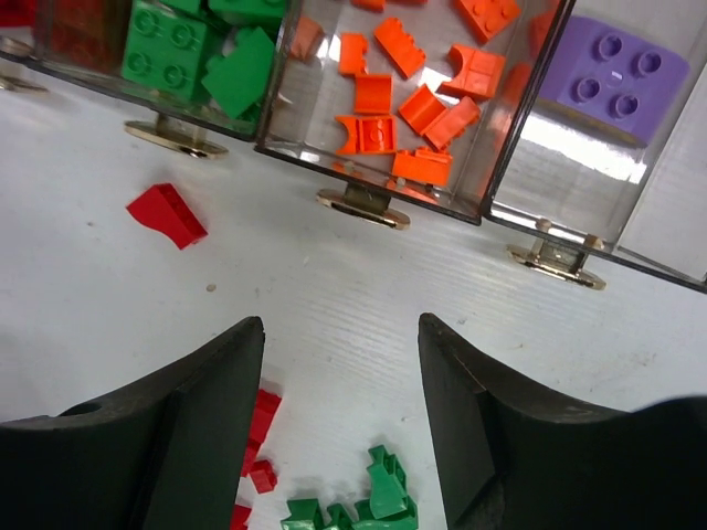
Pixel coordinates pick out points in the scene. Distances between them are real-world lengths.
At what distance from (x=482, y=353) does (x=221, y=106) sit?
5.33 inches

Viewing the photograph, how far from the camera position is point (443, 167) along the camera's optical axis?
0.184 metres

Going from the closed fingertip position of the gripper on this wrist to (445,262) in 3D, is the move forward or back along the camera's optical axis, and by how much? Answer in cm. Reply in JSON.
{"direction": "forward", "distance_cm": 6.3}

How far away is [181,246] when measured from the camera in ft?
0.682

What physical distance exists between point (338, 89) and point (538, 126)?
9.0 centimetres

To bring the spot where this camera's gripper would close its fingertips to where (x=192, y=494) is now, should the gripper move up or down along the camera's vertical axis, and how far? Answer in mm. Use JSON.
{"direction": "down", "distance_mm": 25}

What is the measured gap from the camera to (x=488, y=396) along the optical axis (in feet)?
0.256

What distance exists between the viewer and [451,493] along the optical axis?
0.100 m

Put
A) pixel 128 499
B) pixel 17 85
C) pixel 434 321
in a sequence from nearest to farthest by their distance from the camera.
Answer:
pixel 128 499 → pixel 434 321 → pixel 17 85

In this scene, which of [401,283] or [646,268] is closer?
[646,268]

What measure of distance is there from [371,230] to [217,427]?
0.431ft

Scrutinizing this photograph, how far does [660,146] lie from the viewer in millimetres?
190

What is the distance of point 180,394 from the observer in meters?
0.082

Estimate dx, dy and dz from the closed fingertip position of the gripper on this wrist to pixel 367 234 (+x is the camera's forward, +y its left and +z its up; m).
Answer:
(0.063, -0.011, 0.036)

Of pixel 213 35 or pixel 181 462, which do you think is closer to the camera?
pixel 181 462

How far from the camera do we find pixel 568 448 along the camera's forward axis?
0.047m

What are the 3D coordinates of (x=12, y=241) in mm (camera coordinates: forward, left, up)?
(230, 183, 14)

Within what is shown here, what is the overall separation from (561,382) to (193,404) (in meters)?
0.197

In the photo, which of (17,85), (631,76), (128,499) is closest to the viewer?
(128,499)

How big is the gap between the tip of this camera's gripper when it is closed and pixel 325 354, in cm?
8.6

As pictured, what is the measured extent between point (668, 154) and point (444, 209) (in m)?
0.125

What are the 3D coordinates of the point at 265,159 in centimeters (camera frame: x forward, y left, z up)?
(20.8, 4.3, 5.2)

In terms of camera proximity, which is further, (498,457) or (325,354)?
(325,354)

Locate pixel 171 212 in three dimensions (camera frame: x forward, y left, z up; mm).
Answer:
(203, 86, 26)

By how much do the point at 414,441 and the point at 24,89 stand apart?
26.6cm

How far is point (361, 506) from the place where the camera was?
0.816ft

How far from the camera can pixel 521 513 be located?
6.4 centimetres
